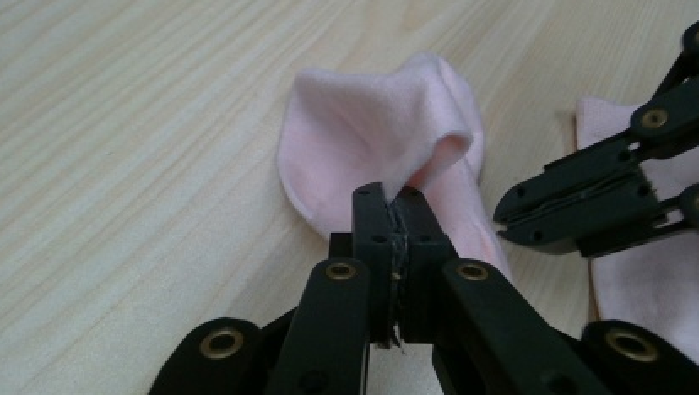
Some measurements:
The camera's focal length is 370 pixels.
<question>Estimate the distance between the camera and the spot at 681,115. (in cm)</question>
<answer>8.6 cm</answer>
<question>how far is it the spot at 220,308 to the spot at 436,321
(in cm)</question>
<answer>7.1 cm</answer>
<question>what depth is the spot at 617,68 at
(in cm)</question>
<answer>18.7 cm</answer>
